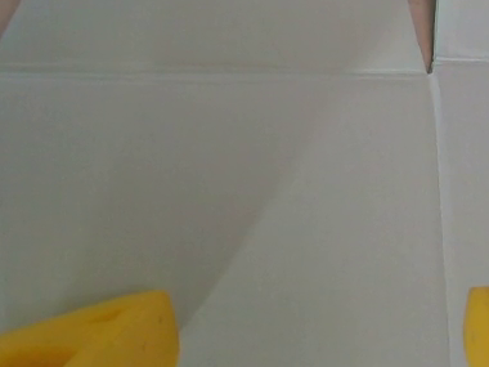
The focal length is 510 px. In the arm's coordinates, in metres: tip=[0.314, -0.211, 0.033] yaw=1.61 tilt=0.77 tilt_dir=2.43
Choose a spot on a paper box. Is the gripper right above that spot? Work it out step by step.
Paper box: at (206, 116)
Where the gripper would land: (271, 296)
Gap right in the image ≈ -0.015 m
Gap up in the image ≈ 0.038 m
Image right, in the arm's axes = (cos(yaw), sin(yaw)) = (cos(1.61), sin(1.61)) = (-0.039, 0.999)
Image up, in the arm's axes = (-sin(yaw), cos(yaw)) = (-0.999, -0.039)
Move = gap right × image right + gap up × image up = -0.015 × (-0.039, 0.999) + 0.038 × (-0.999, -0.039) = (-0.037, -0.016) m
Goal = tip + move = (0.314, -0.211) + (-0.037, -0.016) = (0.277, -0.227) m
Distance to move = √((-0.037)² + (-0.016)²) = 0.040 m
Lined up (within 0.02 m)? 0.040 ≥ 0.02, so no
